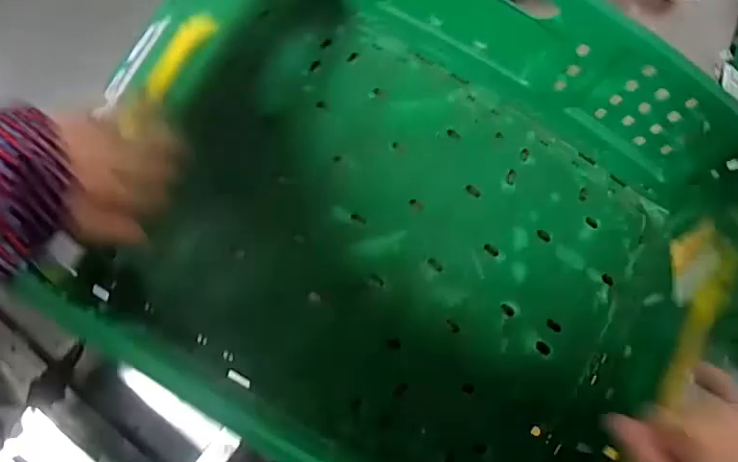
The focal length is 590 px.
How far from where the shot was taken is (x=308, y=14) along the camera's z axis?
60.4 centimetres

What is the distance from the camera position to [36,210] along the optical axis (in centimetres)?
30.6

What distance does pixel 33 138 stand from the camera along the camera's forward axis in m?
0.29

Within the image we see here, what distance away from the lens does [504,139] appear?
0.61 meters

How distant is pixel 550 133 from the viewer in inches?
24.35

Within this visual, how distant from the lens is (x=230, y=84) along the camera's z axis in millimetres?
588

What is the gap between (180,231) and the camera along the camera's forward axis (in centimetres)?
55.0
